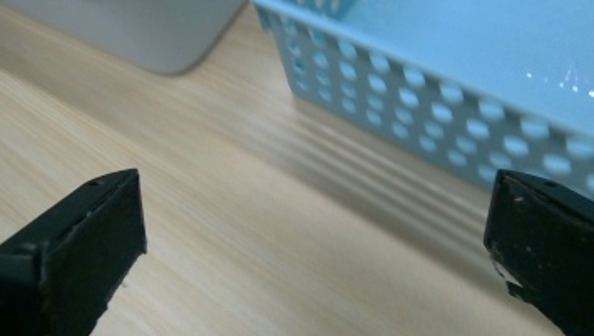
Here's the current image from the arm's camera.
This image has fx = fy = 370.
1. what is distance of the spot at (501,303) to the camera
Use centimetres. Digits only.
17.3
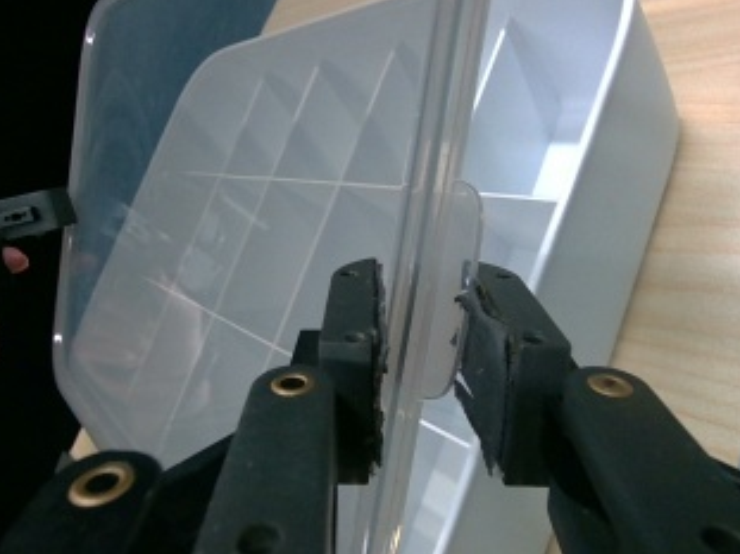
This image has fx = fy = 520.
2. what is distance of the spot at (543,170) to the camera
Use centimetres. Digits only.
23.1
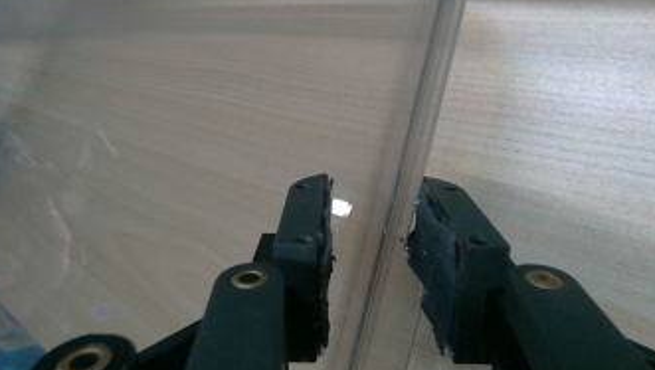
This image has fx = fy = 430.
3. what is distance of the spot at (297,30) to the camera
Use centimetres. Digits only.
17.2
